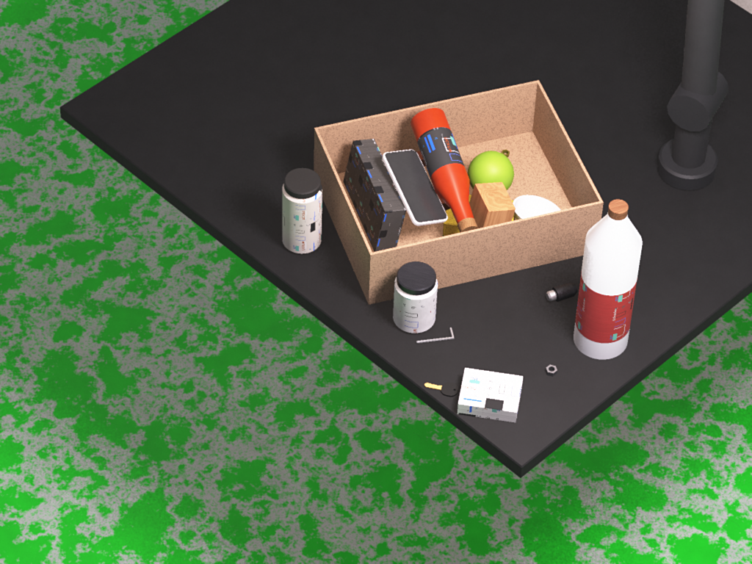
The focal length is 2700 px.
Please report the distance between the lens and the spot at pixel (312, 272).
around 4.45 meters
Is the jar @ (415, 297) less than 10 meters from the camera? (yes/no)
yes
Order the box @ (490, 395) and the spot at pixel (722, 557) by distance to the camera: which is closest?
the box @ (490, 395)
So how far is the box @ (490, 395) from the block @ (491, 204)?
around 0.35 meters
